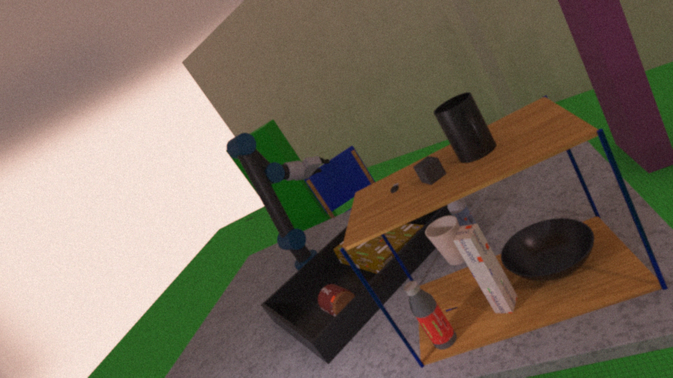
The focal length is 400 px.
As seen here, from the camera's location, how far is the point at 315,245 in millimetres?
1723

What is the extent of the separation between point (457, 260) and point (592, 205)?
336 mm

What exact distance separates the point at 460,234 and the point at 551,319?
0.225m

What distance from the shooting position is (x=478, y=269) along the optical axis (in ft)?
2.619

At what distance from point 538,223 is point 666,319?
31.7 centimetres

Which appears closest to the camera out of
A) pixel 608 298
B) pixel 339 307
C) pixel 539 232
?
pixel 608 298

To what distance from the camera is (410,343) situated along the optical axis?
36.20 inches

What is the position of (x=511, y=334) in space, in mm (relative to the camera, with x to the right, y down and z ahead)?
(336, 280, 779)

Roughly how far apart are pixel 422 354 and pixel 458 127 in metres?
0.482

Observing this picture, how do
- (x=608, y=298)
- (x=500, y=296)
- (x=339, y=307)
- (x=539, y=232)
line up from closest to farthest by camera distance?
(x=608, y=298)
(x=500, y=296)
(x=539, y=232)
(x=339, y=307)

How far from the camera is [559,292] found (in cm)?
79.9

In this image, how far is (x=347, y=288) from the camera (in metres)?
1.272

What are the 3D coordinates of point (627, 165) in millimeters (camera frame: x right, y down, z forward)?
(1719, -140, 2390)

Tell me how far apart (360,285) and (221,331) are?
0.626 m

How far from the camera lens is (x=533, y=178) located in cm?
122.0

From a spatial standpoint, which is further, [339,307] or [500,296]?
[339,307]

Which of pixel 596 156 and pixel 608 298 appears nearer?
pixel 608 298

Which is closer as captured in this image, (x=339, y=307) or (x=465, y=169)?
(x=465, y=169)

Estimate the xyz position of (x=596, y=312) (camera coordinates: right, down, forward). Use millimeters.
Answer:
(467, 222, 726)

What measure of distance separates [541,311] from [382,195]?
1.257ft

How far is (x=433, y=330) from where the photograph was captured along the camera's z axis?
2.699ft

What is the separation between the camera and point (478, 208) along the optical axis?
1.251 meters

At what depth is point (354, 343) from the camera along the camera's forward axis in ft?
3.376
